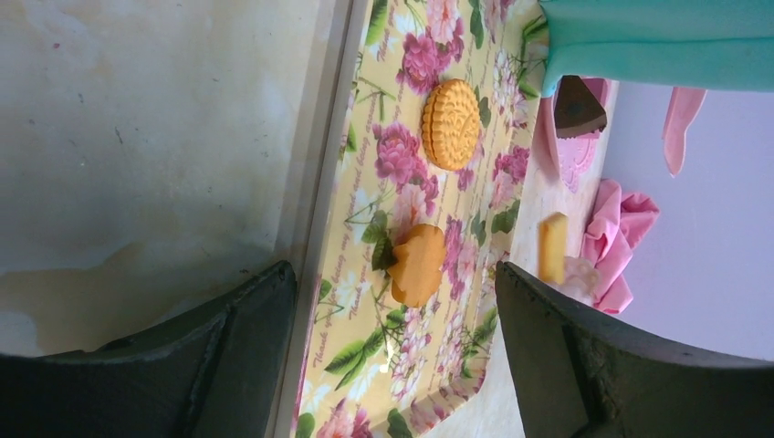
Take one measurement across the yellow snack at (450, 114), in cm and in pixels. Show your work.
Actual size ≈ 4.6 cm
Edges: (450, 79), (450, 170)
Size in the image = 170 - 79 = 91 px
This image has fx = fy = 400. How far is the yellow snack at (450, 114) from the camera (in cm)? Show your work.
Depth = focal length · actual size / size in the image = 400 · 4.6 / 91 = 20.2 cm
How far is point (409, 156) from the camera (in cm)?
20.0
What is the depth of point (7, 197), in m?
0.085
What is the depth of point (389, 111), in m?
0.182
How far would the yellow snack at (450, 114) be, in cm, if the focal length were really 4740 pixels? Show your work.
Depth = focal length · actual size / size in the image = 4740 · 4.6 / 91 = 239.6 cm
